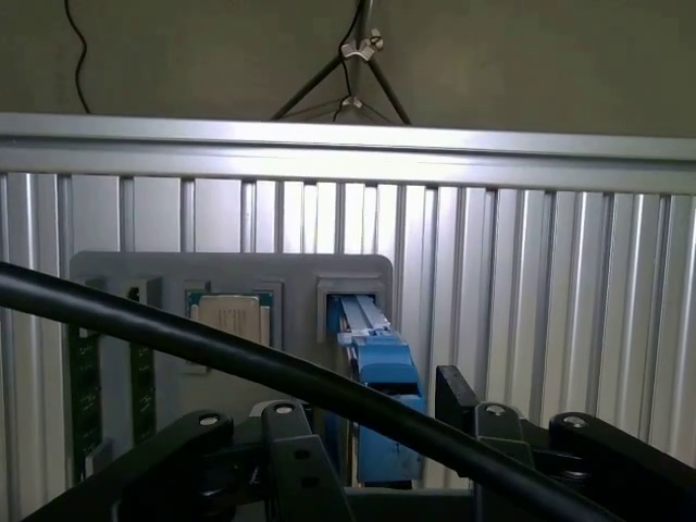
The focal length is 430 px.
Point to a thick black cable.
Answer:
(219,348)

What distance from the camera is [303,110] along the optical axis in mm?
1023

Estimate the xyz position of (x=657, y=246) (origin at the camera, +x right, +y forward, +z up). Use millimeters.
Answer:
(214, 292, 13)

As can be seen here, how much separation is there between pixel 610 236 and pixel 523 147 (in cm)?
8.7

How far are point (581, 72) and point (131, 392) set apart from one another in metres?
1.340

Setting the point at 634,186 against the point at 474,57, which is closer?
the point at 634,186

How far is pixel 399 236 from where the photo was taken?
28.4 centimetres

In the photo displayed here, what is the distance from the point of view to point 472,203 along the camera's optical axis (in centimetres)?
28.5

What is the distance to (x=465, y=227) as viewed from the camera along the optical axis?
28.5 centimetres

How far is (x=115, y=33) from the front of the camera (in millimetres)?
1089

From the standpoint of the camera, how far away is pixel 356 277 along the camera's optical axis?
0.270 m

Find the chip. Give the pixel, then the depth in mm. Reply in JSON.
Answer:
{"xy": [227, 317], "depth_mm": 260}

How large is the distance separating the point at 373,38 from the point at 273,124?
20.85 inches

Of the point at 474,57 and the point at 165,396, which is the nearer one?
the point at 165,396

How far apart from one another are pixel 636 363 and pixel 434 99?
993mm

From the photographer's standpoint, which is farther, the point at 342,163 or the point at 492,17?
the point at 492,17

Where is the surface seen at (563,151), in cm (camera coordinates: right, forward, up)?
(14.4, 28.3, 7.6)

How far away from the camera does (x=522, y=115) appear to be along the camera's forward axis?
45.58 inches

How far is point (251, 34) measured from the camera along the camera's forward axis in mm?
1108
